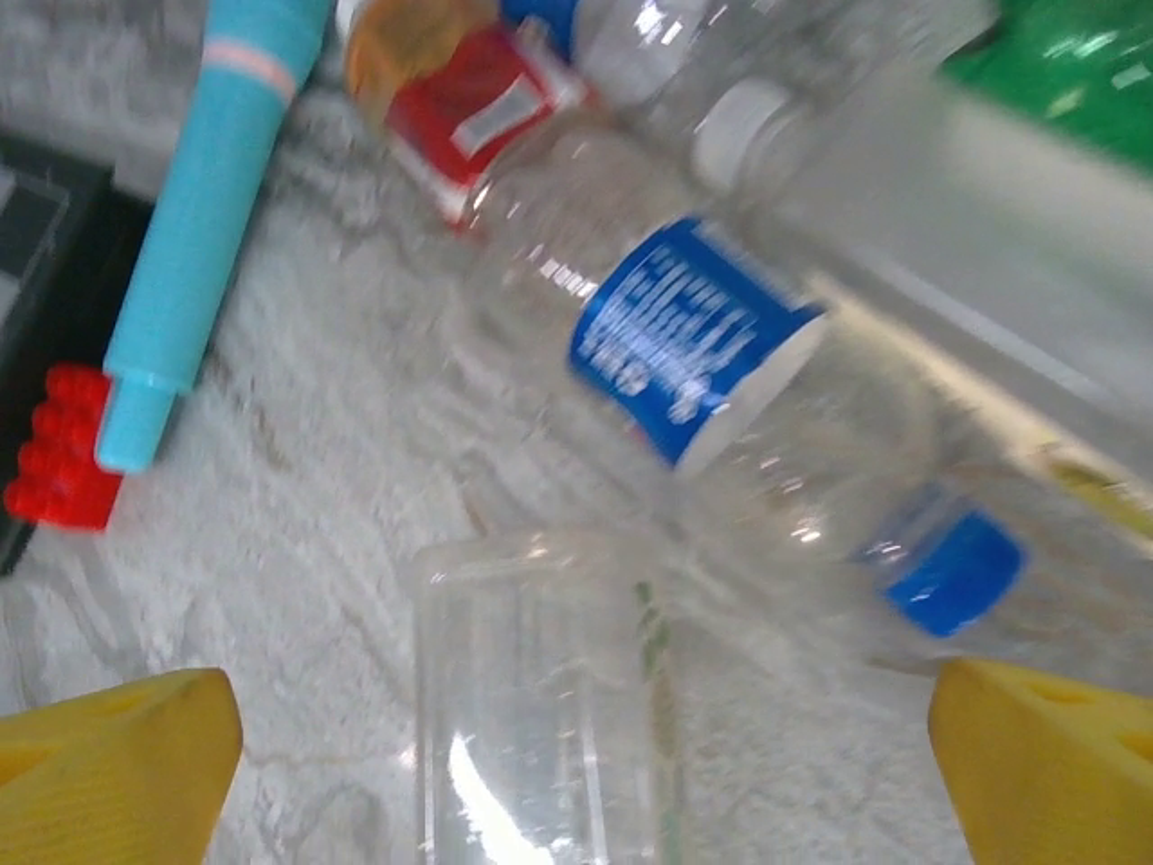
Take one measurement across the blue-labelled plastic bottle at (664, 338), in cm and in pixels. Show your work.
Actual span ≈ 16.4 cm
Endpoints: (483, 184), (985, 612)
Span in pixels = sqrt((985 - 483)^2 + (612 - 184)^2) = 660 px
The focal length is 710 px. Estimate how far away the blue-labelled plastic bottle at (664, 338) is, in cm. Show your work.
Distance from the camera = focal length * actual span / span in pixels = 710 * 16.4 / 660 = 17.6 cm
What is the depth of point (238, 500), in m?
0.269
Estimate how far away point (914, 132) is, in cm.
15.9
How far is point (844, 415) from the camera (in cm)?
20.3
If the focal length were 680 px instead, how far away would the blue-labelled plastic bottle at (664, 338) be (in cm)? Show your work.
Distance from the camera = focal length * actual span / span in pixels = 680 * 16.4 / 660 = 16.9 cm
